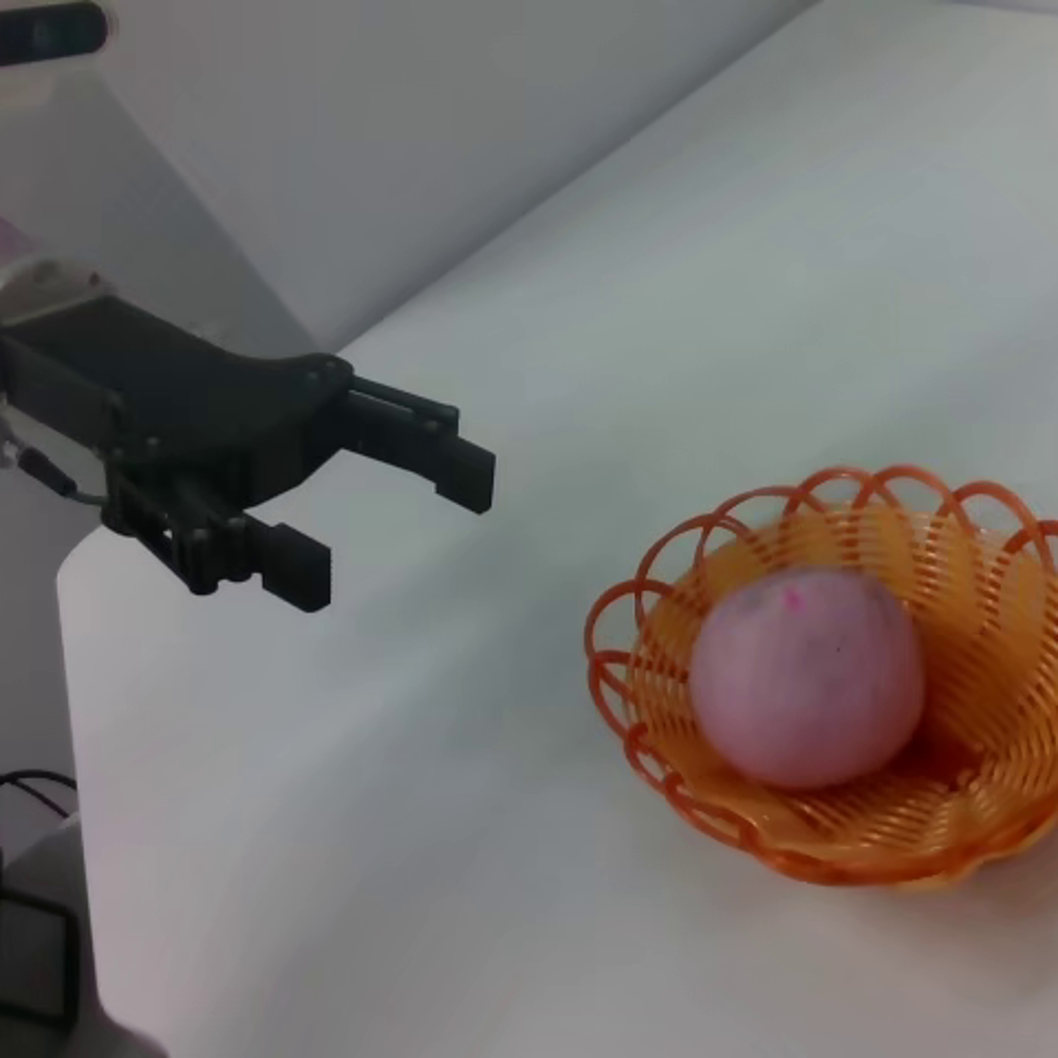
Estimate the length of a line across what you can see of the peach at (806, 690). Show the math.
Actual size ≈ 6.1 cm
Edge pixels: (806, 567), (806, 790)
Apparent size = 790 − 567 = 223 px
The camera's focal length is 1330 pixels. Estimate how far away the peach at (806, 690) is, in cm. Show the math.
Distance = focal length × actual size ÷ apparent size = 1330 × 6.1 ÷ 223 = 36.4 cm
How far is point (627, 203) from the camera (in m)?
0.780
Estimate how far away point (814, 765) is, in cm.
35.9
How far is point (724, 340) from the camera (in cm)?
60.2
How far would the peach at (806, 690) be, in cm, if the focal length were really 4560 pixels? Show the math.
Distance = focal length × actual size ÷ apparent size = 4560 × 6.1 ÷ 223 = 124.7 cm
